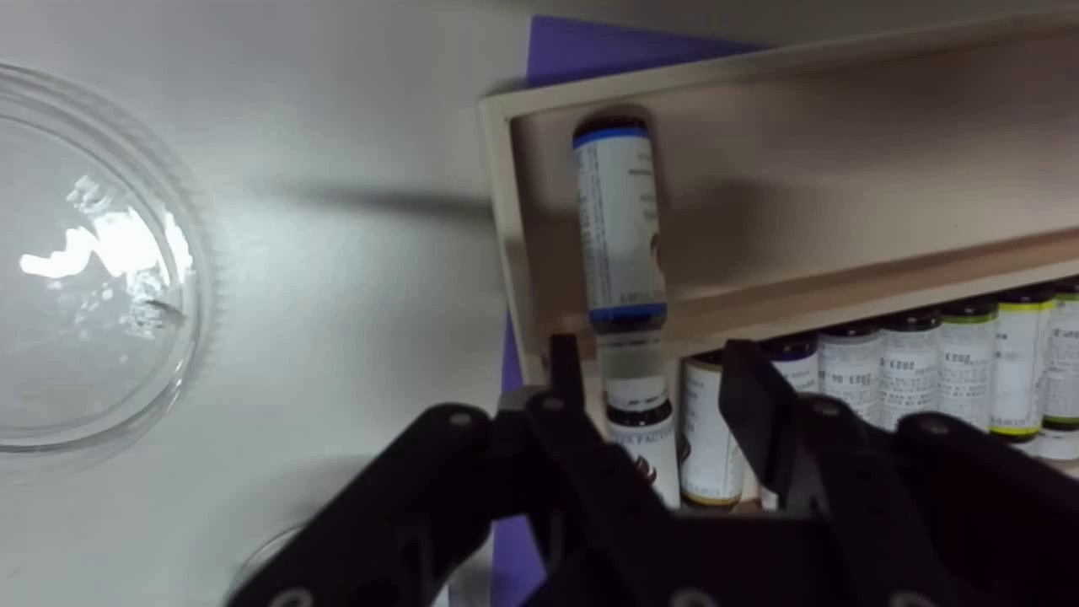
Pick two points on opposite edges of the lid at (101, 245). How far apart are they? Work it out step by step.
Actual span ≈ 11.7 cm
Edge pixels: (101, 100), (101, 458)
Apparent span = 458 - 100 = 358 px
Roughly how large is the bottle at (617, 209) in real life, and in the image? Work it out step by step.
Actual span ≈ 6.9 cm
Edge pixels: (609, 116), (629, 330)
Apparent span = √((629 - 609)² + (330 - 116)²) = 215 px
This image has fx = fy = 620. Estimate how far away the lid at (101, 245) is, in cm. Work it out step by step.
Depth = focal length · actual span / apparent span = 620 · 11.7 / 358 = 20.3 cm
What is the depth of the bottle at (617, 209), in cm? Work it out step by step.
Depth = focal length · actual span / apparent span = 620 · 6.9 / 215 = 19.9 cm
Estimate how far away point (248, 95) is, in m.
0.187
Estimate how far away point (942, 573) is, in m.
0.074
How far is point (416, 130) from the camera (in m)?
0.198
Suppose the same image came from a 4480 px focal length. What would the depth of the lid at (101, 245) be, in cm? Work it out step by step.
Depth = focal length · actual span / apparent span = 4480 · 11.7 / 358 = 146.4 cm
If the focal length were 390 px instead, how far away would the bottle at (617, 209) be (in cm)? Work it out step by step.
Depth = focal length · actual span / apparent span = 390 · 6.9 / 215 = 12.5 cm
